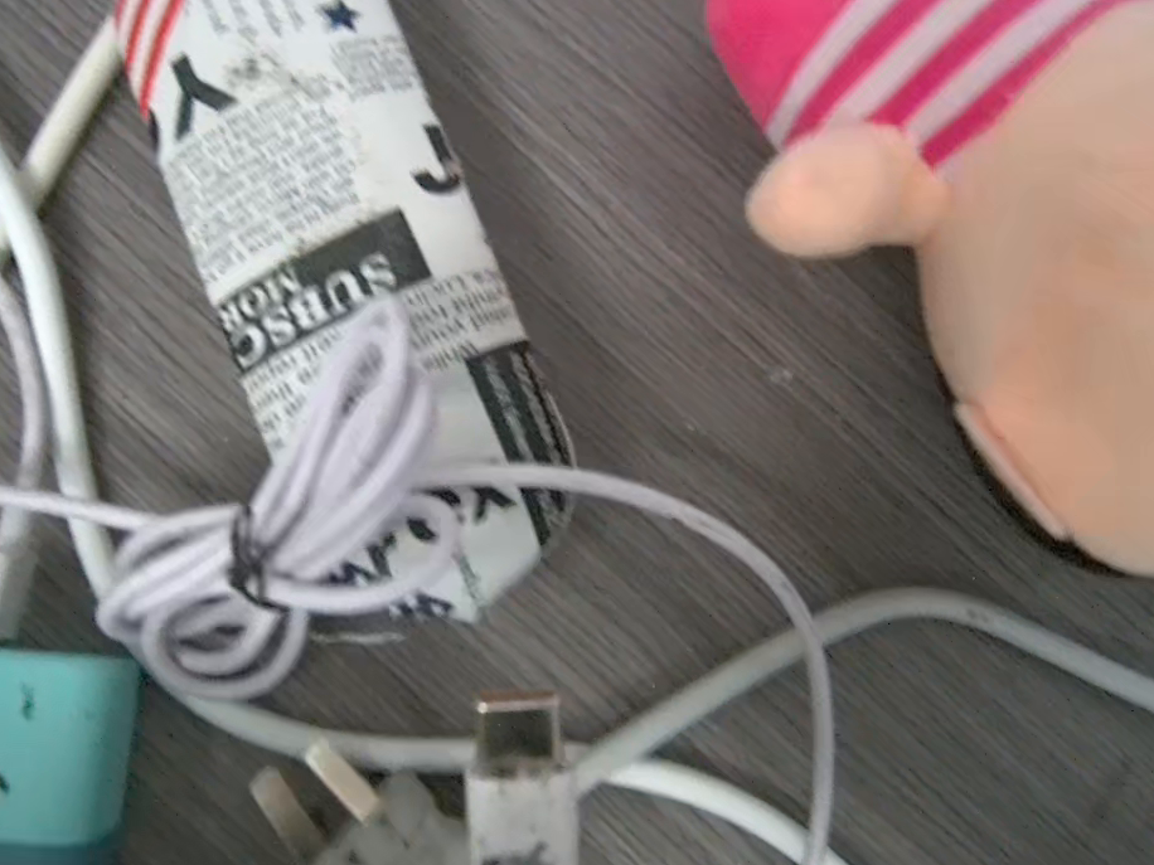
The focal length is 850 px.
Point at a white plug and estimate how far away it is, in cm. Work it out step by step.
Location: (519, 825)
Endpoints: (468, 832), (578, 826)
Size in the image = sqrt((578 - 468)**2 + (832 - 826)**2) = 110 px
True size ~ 1.0 cm
Depth = focal length * true size / size in the image = 850 * 1.0 / 110 = 7.7 cm
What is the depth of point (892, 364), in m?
0.22
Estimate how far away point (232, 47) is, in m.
0.17
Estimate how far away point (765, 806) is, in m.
0.19
